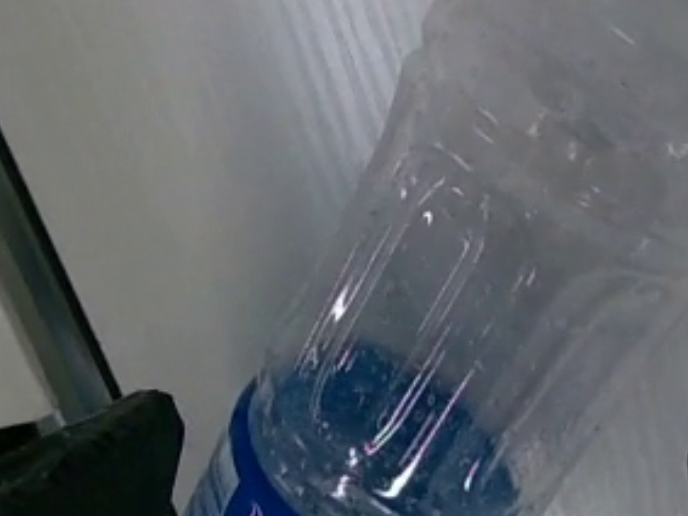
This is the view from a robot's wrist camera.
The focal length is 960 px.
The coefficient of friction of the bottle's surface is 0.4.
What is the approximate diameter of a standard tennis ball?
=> A standard tennis ball is approximately 6.7 centimetres in diameter.
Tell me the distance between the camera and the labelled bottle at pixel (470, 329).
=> 8 in
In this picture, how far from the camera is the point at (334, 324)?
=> 9 in
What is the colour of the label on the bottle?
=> Blue and white
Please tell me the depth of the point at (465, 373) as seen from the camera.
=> 8 in
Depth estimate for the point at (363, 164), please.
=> 8 in
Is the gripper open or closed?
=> It cannot be determined from this view whether the gripper is open or closed.
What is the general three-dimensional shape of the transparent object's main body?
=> Cylindrical
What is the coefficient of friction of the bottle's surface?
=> 0.4
